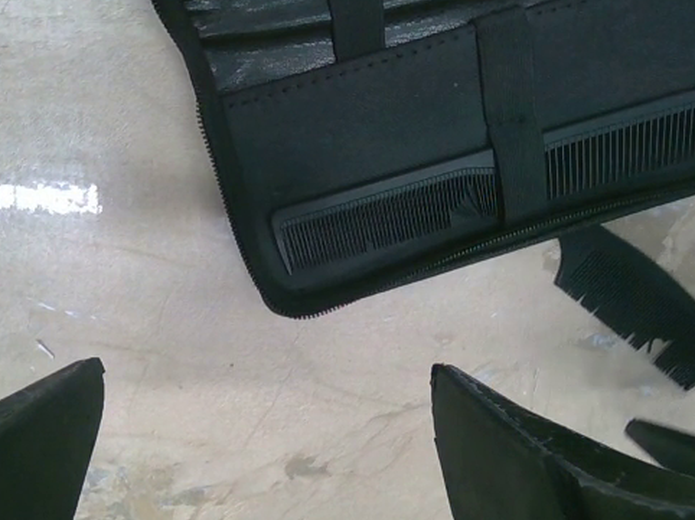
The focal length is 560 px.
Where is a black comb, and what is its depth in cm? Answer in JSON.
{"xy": [612, 278], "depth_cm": 25.8}
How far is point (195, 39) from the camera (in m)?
0.18
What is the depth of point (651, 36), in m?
0.20
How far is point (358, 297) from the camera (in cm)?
22.5
